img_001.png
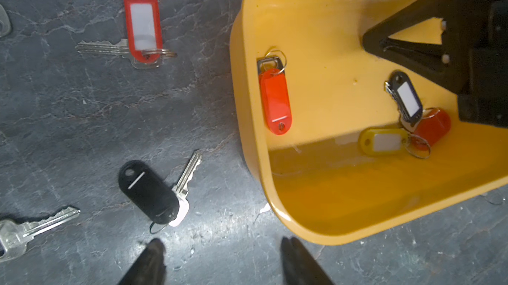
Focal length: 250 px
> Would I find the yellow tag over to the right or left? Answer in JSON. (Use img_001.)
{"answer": "right"}
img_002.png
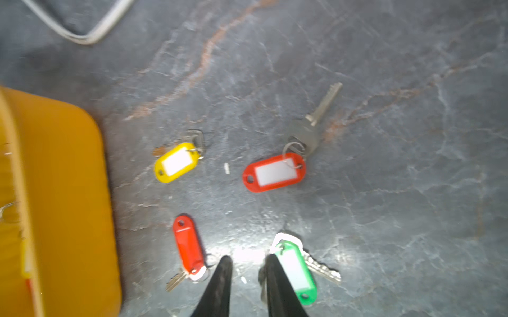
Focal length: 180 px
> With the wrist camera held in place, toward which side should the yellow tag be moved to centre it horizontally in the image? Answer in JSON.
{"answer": "right"}
